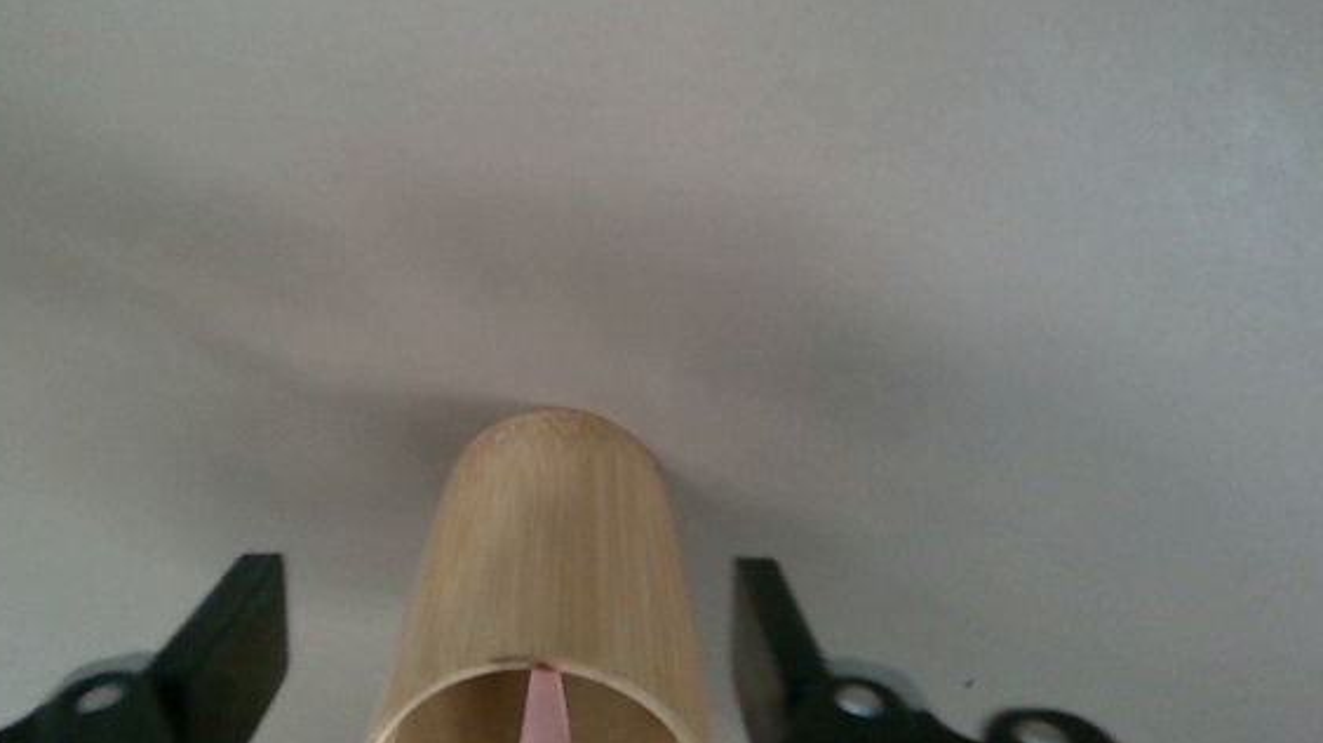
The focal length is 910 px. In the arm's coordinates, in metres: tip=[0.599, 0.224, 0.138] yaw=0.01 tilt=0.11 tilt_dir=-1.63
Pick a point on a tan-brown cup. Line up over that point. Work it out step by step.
Tan-brown cup: at (553, 551)
Spot straight below the gripper: (542, 349)
Error right in the image ≈ 0.005 m
Error up in the image ≈ -0.026 m
Image right, in the arm's axes = (cos(yaw), sin(yaw)) = (cos(0.01), sin(0.01)) = (1.000, 0.010)
Image up, in the arm's axes = (-sin(yaw), cos(yaw)) = (-0.010, 1.000)
Move = error right × image right + error up × image up = 0.005 × (1.000, 0.010) + (-0.026) × (-0.010, 1.000) = (0.005, -0.026) m
Goal = tip + move = (0.599, 0.224) + (0.005, -0.026) = (0.604, 0.198) m
Length of the move = √(0.005² + (-0.026)²) = 0.026 m
Lined up already (within 0.02 m)? 0.026 ≥ 0.02, so no
